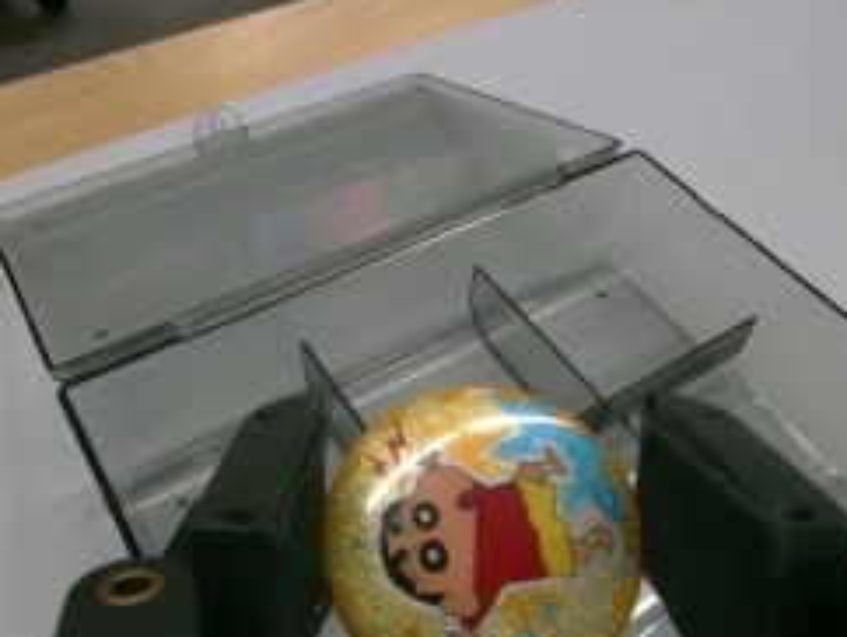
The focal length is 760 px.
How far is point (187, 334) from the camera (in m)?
0.187
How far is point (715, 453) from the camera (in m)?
0.079
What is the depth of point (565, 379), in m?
0.211
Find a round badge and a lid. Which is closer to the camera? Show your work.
Round badge: at (481, 516), depth ~ 8.7 cm
Lid: at (169, 243), depth ~ 26.3 cm
Compare the depths: 8.7 < 26.3
Closer: round badge
